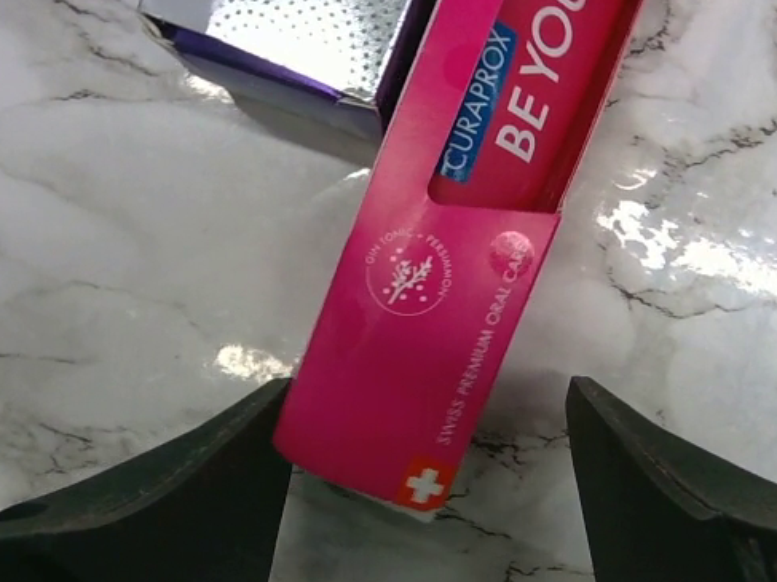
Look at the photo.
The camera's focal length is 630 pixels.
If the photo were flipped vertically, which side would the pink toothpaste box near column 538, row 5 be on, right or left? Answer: right
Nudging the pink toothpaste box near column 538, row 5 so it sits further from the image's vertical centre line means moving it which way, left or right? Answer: right
